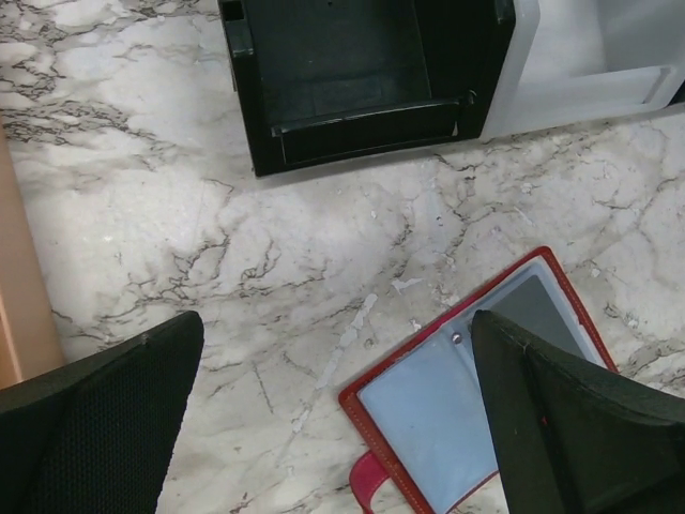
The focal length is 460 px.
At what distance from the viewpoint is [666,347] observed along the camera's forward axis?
0.306 metres

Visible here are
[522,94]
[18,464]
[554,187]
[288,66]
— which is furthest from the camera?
[554,187]

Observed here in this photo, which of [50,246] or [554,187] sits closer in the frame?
[50,246]

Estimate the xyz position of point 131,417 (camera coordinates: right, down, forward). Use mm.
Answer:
(-46, 35, 102)

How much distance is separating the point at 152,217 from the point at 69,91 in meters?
0.074

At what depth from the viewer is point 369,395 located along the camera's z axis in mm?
261

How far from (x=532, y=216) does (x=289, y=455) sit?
0.670 feet

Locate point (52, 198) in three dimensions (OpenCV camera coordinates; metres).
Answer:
(-0.146, -0.029, 0.238)

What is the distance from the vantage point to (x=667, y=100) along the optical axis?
0.260 meters

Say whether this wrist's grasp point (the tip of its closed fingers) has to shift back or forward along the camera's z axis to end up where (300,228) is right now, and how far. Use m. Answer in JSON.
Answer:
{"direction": "forward", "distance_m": 0.111}

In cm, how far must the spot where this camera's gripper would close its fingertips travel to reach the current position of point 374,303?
12.2

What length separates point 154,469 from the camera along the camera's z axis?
0.113 metres

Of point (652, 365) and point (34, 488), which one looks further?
point (652, 365)

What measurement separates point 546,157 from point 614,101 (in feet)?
0.157

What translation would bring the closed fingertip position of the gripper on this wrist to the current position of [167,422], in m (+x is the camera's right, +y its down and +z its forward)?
(-0.044, 0.023, -0.028)

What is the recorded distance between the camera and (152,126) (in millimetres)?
245

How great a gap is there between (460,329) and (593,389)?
0.197m

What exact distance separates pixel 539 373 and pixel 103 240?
224 mm

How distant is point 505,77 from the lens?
216 millimetres

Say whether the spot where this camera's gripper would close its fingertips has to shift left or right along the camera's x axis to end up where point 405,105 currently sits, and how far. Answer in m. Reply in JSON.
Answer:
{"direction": "right", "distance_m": 0.031}

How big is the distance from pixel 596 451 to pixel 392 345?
0.661ft

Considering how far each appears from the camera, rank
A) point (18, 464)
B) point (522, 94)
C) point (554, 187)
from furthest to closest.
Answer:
point (554, 187) → point (522, 94) → point (18, 464)

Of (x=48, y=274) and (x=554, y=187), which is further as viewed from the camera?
(x=554, y=187)

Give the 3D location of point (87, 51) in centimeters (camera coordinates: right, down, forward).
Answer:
(-12.9, -10.3, 23.8)

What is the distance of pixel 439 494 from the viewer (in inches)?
10.71

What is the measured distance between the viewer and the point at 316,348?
26.4 cm

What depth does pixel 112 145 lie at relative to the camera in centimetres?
24.2
